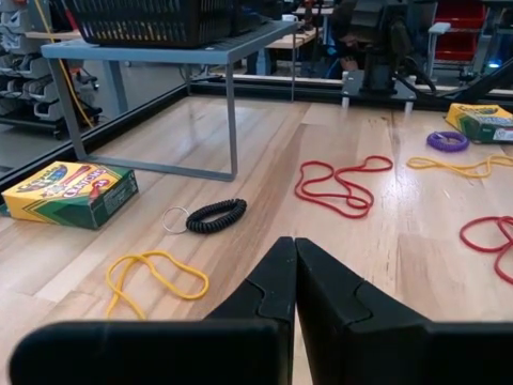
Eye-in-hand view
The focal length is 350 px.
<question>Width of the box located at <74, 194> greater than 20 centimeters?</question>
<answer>No.</answer>
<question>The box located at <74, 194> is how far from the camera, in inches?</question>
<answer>~12.3 inches.</answer>
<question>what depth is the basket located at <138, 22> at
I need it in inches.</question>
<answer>~12.6 inches.</answer>
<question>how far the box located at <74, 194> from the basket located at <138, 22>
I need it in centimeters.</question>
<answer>~16.9 centimeters.</answer>
